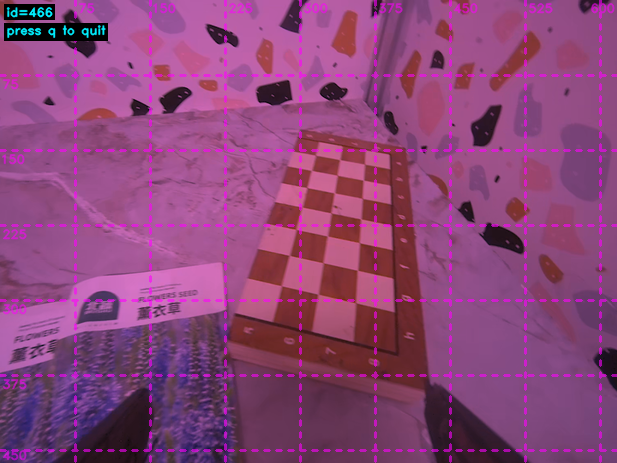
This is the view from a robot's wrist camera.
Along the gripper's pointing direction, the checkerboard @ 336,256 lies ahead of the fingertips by 4.8 inches.
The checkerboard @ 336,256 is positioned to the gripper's right.
